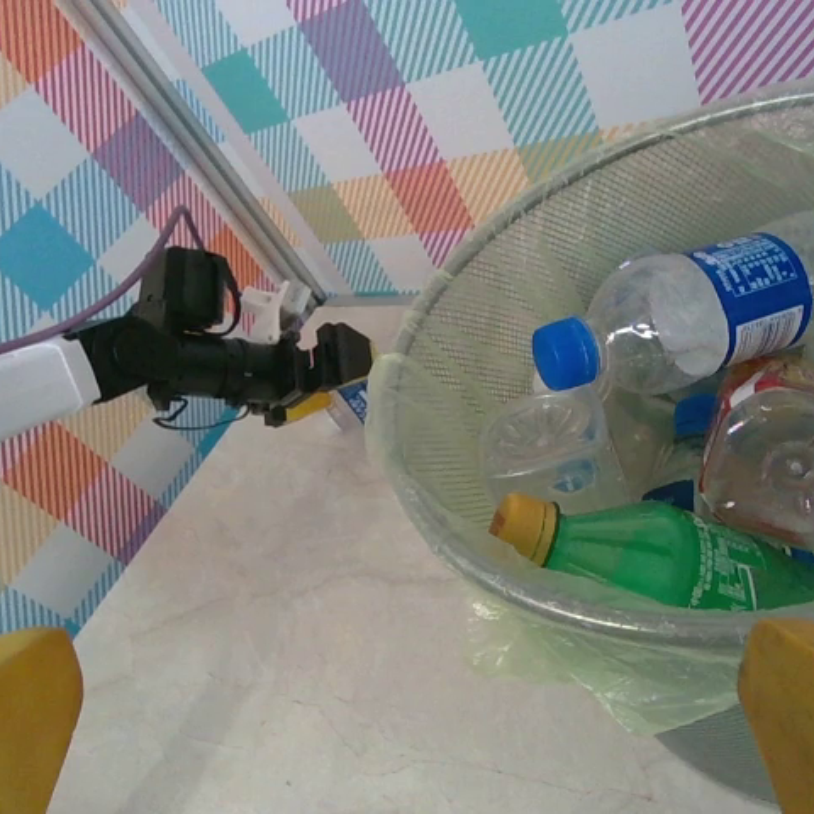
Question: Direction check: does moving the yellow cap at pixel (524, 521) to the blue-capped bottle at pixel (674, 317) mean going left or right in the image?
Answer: Right.

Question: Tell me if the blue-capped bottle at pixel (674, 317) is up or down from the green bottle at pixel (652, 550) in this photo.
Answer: Up.

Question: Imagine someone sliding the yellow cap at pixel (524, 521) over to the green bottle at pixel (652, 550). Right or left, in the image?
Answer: Right.

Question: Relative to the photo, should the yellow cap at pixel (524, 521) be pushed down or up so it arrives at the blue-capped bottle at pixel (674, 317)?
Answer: Up.

